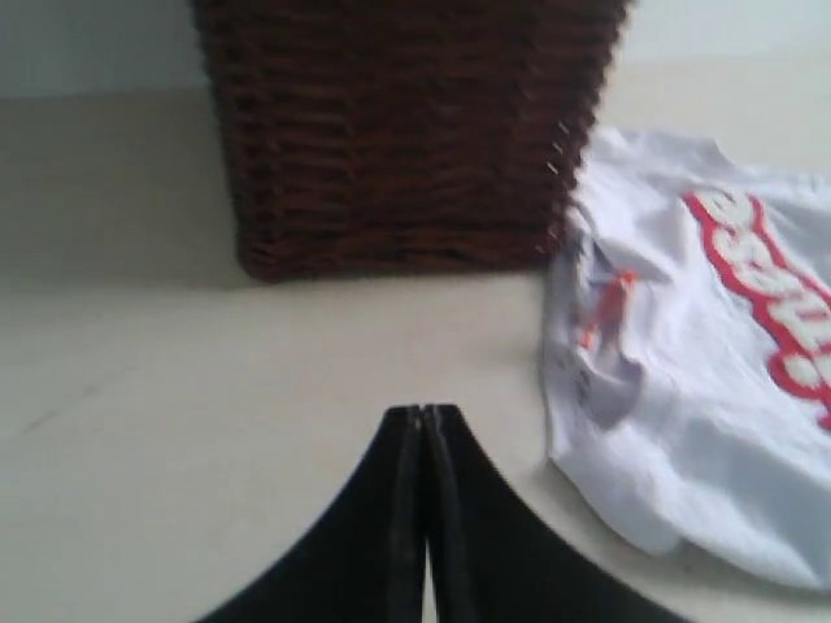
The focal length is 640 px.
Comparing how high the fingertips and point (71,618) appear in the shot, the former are higher.
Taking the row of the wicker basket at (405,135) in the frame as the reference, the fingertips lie below it.
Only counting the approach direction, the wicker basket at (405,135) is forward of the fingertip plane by 26.5 centimetres.
